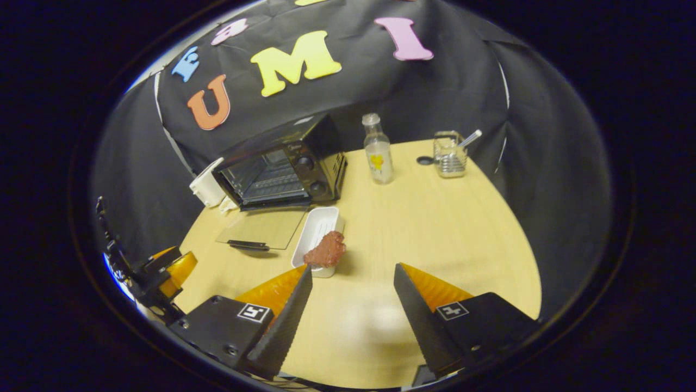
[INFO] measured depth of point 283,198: 46.1 centimetres.
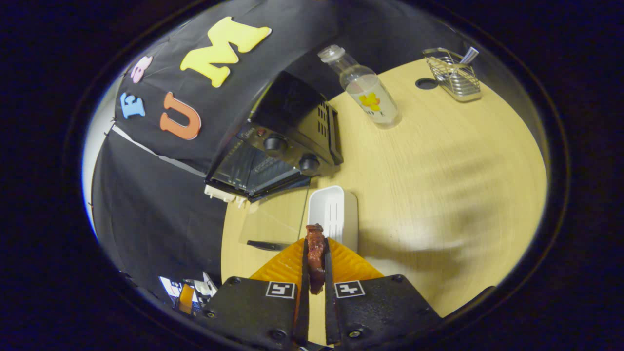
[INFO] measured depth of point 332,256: 10.0 centimetres.
